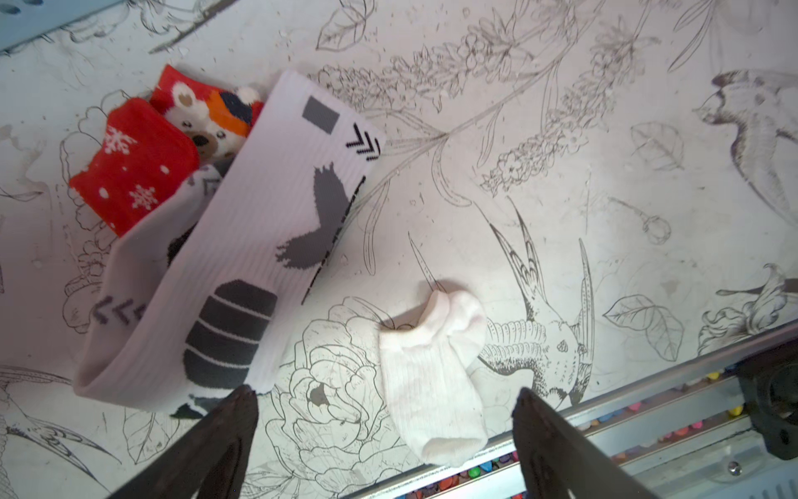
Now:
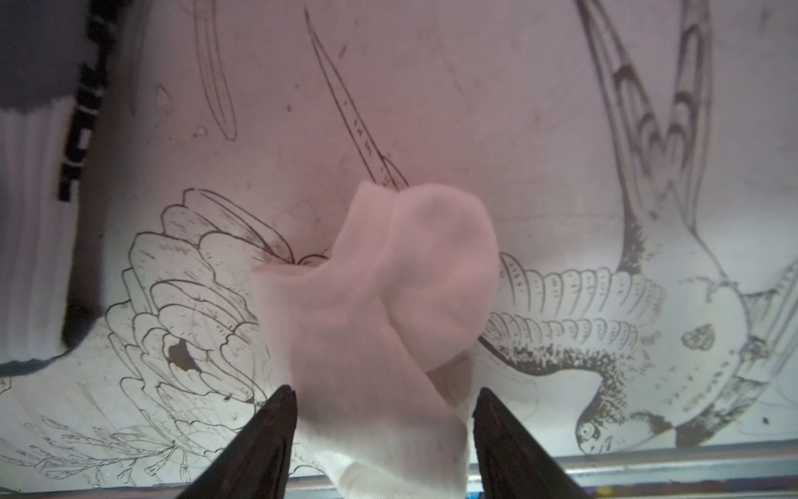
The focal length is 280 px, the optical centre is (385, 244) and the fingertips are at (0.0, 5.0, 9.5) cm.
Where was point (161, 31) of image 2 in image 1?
[351, 236]
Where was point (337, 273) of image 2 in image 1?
[425, 330]
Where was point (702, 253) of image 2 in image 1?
[552, 311]
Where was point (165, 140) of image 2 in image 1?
[340, 276]
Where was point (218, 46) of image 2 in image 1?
[372, 241]
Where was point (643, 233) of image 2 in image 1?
[531, 305]
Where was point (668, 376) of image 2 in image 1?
[557, 366]
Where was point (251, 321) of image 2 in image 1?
[367, 365]
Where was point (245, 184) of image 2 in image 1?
[375, 293]
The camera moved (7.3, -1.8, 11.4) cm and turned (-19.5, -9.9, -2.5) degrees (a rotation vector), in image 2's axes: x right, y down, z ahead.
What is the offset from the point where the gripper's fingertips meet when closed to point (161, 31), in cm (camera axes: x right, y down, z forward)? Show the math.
Same point in image 1: (351, 236)
Lens distortion: small
Corrected for the turn = (351, 236) rotated by (19.5, 9.9, 2.5) degrees = (402, 135)
Disparity in x = 402 - 161 = 241 px
Pixels from centre = 402 - 385 = 17 px
Depth = (focal length * move right - pixels from centre * move ahead) / disparity = (280 * 7.3 - 17 * 11.4) / 241 = (2044 - 193.8) / 241 = 1850.2 / 241 = 7.7 cm
Right of the camera: about -6.1 cm
Down from the camera: about -5.5 cm
From the fingertips = (right, down, depth) - fingertips = (-6.1, -5.5, 7.7) - (0.0, 5.0, 9.5) = (-6.1, -10.5, -1.8) cm
Would the fingertips close on that exact spot? no
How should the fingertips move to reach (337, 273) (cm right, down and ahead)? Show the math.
Same point in image 1: (425, 330)
Lens distortion: small
Corrected for the turn = (425, 330) rotated by (19.5, 9.9, 2.5) degrees = (472, 236)
Disparity in x = 472 - 337 = 135 px
Pixels from centre = 472 - 385 = 87 px
Depth = (focal length * move right - pixels from centre * move ahead) / disparity = (280 * 7.3 - 87 * 11.4) / 135 = (2044 - 991.8) / 135 = 1052.2 / 135 = 7.8 cm
Right of the camera = (x - centre x) * depth / focal length = (337 - 385) * 7.8 / 280 = -1.3 cm
Down from the camera = (y - centre y) * depth / focal length = (273 - 244) * 7.8 / 280 = 0.8 cm
From the fingertips = (right, down, depth) - fingertips = (-1.3, 0.8, 7.8) - (0.0, 5.0, 9.5) = (-1.3, -4.2, -1.7) cm
Would the fingertips close on that exact spot? no
